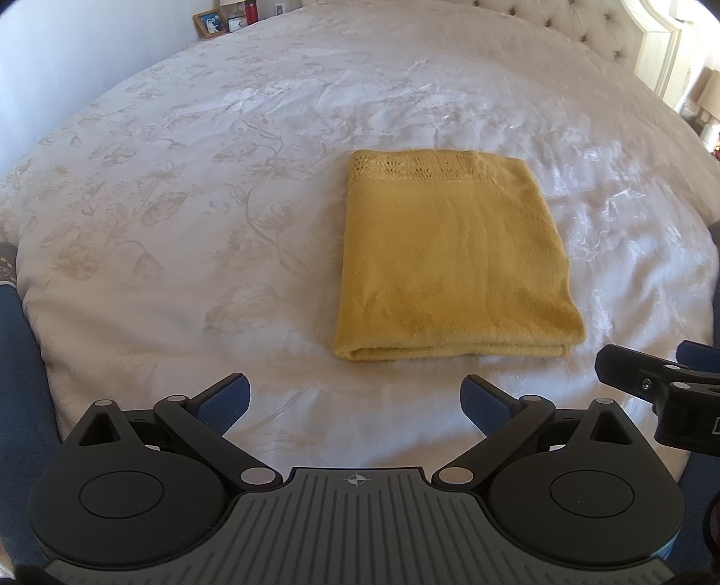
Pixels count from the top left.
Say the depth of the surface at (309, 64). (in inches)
22.2 in

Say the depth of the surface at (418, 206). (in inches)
11.0 in

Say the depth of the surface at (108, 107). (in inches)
18.9 in

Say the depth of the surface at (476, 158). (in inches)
13.0 in

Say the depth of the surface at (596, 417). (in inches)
2.8 in

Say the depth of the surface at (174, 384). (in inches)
8.0 in

